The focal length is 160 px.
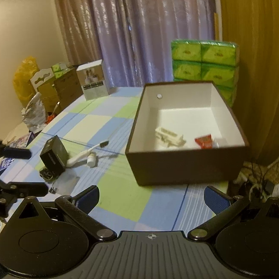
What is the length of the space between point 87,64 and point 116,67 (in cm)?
52.2

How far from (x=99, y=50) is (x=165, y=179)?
123.8cm

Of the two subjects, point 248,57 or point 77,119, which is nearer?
point 248,57

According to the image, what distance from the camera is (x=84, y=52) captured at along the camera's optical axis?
1.249 m

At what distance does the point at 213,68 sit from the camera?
1.685 ft

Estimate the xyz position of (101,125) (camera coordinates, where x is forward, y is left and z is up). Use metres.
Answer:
(0.628, 0.152, 0.056)

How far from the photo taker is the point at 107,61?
1.214 m

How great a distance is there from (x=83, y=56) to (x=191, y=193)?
148.0 cm

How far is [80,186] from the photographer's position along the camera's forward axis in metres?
0.411

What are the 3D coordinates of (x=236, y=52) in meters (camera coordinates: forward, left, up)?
(0.423, -0.328, 0.310)

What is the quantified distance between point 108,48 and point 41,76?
27.99 inches

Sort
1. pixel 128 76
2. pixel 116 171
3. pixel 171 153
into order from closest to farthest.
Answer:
pixel 171 153
pixel 116 171
pixel 128 76

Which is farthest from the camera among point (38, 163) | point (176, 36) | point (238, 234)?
point (176, 36)

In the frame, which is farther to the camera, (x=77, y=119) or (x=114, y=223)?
(x=77, y=119)

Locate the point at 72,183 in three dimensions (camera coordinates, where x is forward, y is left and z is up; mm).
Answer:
(421, 196, -125)

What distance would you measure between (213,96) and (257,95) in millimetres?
283

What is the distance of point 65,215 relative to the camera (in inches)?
2.80

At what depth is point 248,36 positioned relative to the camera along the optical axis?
426mm

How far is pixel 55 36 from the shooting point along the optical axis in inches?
54.21

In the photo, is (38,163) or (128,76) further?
(128,76)

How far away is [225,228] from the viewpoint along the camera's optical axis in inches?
2.22

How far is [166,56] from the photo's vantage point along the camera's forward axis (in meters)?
1.008

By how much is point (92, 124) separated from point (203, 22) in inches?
33.40
